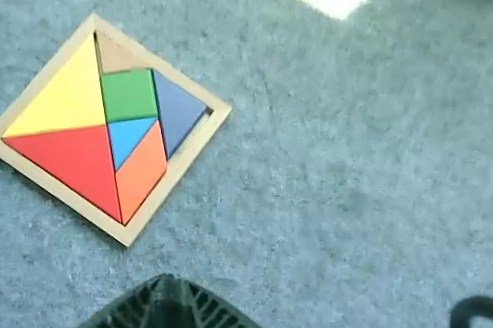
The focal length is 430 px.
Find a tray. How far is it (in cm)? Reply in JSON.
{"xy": [58, 186], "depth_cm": 28.6}
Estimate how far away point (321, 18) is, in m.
0.329
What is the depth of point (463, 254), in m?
0.305
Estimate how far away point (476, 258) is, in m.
0.306
